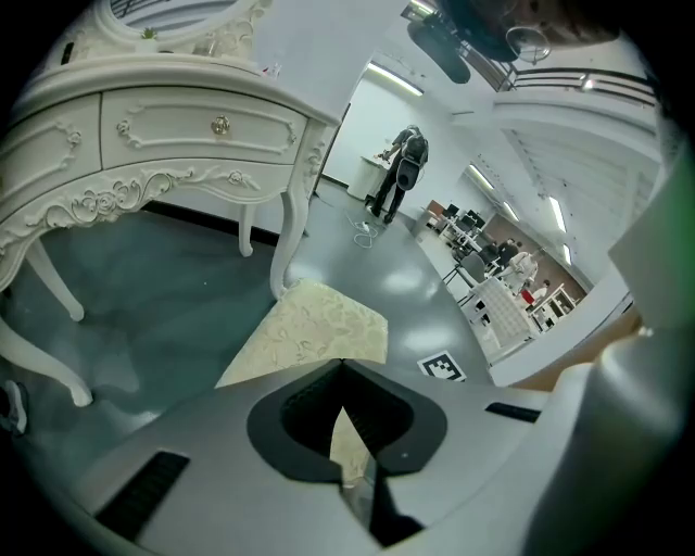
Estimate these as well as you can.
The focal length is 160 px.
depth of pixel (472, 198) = 4.25 metres
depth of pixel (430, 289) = 1.60 metres
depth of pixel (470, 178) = 3.79 metres
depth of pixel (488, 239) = 3.84 metres
